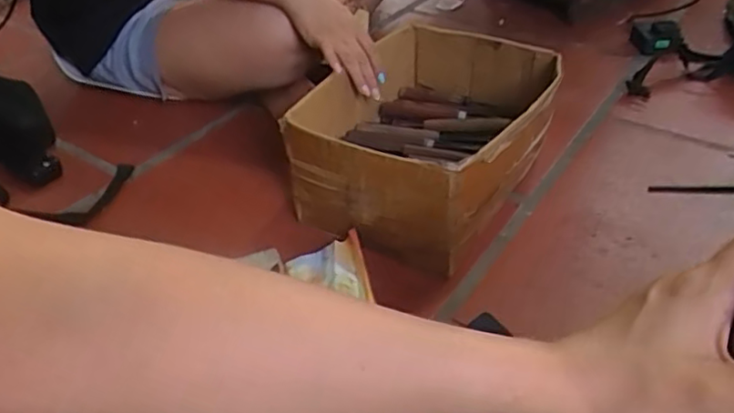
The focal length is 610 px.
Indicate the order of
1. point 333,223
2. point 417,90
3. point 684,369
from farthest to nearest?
1. point 417,90
2. point 333,223
3. point 684,369

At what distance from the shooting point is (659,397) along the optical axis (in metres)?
0.257

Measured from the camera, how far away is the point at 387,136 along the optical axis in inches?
32.37

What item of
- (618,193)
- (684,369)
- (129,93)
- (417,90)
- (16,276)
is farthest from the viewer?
(129,93)

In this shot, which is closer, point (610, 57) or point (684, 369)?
point (684, 369)

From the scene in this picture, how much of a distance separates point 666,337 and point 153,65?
2.862 ft

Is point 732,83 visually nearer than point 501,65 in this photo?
No

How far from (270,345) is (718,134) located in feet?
2.859

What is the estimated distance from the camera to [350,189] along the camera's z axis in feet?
2.226

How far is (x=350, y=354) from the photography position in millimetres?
257

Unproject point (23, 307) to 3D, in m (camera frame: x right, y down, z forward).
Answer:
(-0.119, 0.035, 0.213)

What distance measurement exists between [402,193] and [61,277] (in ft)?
1.487

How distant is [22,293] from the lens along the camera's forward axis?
0.703 feet

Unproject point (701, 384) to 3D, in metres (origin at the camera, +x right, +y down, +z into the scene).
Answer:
(0.136, 0.073, 0.251)

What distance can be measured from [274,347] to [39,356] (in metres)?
0.084

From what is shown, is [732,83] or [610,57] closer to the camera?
[732,83]

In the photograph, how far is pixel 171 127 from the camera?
40.80 inches

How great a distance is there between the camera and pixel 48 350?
0.711ft

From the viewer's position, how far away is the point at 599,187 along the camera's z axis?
0.819 meters

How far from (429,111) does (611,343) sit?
601 millimetres

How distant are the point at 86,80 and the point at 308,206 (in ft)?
1.788

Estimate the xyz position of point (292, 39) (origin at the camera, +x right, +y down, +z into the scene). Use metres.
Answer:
(-0.098, -0.220, 0.808)

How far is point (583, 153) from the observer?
883mm
